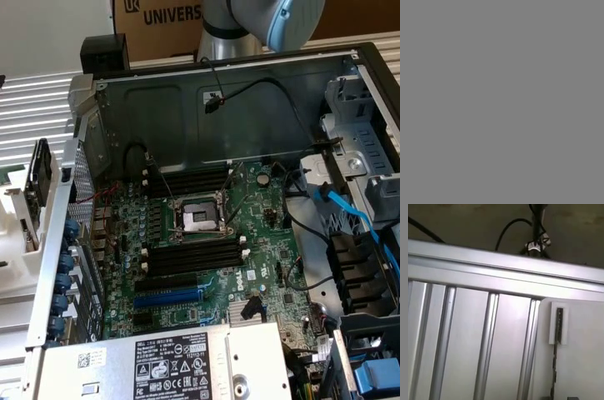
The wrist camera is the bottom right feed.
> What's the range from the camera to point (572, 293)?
22.9 centimeters
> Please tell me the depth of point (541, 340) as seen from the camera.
22.3 centimeters
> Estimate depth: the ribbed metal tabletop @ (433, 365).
23.7 centimeters
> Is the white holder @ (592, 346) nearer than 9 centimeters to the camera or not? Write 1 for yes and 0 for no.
0
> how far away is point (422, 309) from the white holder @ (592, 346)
16.0 centimeters
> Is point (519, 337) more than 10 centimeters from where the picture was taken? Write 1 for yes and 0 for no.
1
